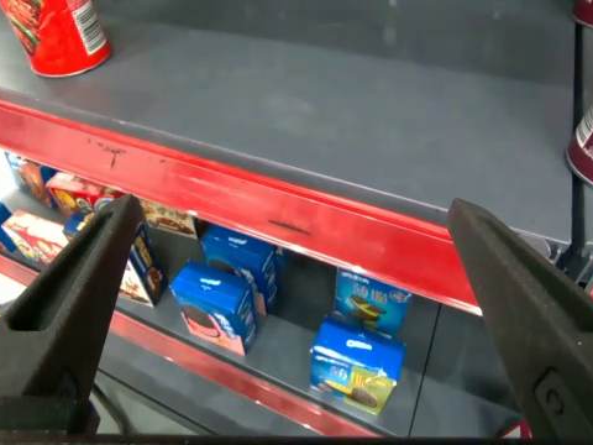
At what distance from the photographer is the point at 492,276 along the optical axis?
102 mm

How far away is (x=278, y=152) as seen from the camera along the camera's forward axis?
0.827 feet

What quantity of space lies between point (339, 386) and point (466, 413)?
17.6 cm

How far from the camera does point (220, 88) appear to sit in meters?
0.300

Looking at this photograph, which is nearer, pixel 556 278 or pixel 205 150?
pixel 556 278

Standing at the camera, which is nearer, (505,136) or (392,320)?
(505,136)

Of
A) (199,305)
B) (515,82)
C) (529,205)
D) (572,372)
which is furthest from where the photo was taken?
(199,305)

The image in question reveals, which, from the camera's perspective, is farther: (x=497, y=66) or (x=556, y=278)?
(x=497, y=66)

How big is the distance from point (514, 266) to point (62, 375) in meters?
0.098

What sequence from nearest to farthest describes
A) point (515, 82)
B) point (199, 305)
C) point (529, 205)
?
point (529, 205) → point (515, 82) → point (199, 305)

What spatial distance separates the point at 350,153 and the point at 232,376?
1.483 feet

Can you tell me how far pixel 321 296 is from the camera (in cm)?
64.9

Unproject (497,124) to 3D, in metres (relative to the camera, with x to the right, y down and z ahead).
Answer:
(0.125, -0.062, 0.264)

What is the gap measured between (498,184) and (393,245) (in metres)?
0.066

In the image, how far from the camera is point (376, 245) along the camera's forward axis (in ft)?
0.761

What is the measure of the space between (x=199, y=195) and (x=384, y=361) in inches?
12.03

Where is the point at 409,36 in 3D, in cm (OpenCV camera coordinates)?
(9.1, -15.3, 33.9)

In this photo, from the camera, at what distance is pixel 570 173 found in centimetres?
23.4

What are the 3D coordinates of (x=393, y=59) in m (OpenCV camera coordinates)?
(0.073, -0.125, 0.317)

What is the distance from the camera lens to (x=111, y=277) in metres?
0.098

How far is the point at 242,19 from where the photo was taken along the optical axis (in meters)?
0.372

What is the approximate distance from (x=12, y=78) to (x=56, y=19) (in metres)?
0.074

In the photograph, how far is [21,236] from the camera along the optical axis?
25.96 inches
